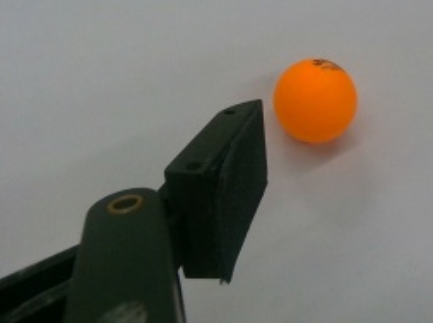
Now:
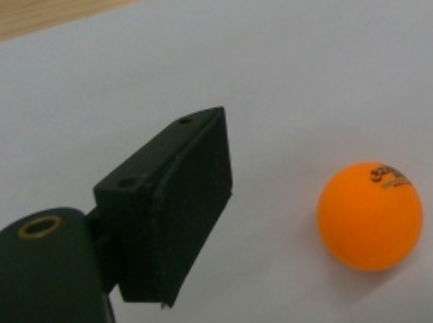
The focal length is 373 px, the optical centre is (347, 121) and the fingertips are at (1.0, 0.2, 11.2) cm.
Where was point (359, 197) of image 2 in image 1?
[304, 77]
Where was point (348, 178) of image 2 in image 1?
[296, 69]
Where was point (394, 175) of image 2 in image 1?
[331, 63]
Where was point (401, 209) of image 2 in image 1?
[336, 86]
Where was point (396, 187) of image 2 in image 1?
[332, 70]
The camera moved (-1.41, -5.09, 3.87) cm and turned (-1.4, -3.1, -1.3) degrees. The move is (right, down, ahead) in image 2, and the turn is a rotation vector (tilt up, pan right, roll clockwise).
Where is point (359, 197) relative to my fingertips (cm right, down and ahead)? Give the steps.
Same point in image 1: (304, 77)
Lens distortion: small
Without the rotation = (304, 77) rotated by (1.4, 3.1, 1.3) degrees = (325, 67)
Shift in y = 67 - 197 = -130 px
Pixels from centre = 67 - 121 = -54 px
Depth = (focal length * move down - pixels from centre * move ahead) / shift = (373 * (-5.09) - (-54) * 3.87) / (-130) = (-1898.57 - (-208.98)) / (-130) = -1689.59 / (-130) = 13.0 cm
Right of the camera = (x - centre x) * depth / focal length = (359 - 347) * 13.0 / 373 = 0.4 cm
Down from the camera = (y - centre y) * depth / focal length = (197 - 121) * 13.0 / 373 = 2.6 cm
Offset = (right, down, depth) - fingertips = (0.4, 2.6, 13.0) - (1.0, 0.2, 11.2) = (-0.6, 2.4, 1.8) cm
Between the fingers? no
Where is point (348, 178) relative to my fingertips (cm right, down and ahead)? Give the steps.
Same point in image 1: (296, 69)
Lens distortion: small
Without the rotation = (296, 69) rotated by (1.4, 3.1, 1.3) degrees = (318, 59)
Shift in y = 59 - 178 = -119 px
Pixels from centre = 59 - 121 = -62 px
Depth = (focal length * move down - pixels from centre * move ahead) / shift = (373 * (-5.09) - (-62) * 3.87) / (-119) = (-1898.57 - (-239.94)) / (-119) = -1658.63 / (-119) = 13.9 cm
Right of the camera = (x - centre x) * depth / focal length = (348 - 347) * 13.9 / 373 = 0.0 cm
Down from the camera = (y - centre y) * depth / focal length = (178 - 121) * 13.9 / 373 = 2.1 cm
Offset = (right, down, depth) - fingertips = (0.0, 2.1, 13.9) - (1.0, 0.2, 11.2) = (-1.0, 1.9, 2.7) cm
Between the fingers? no
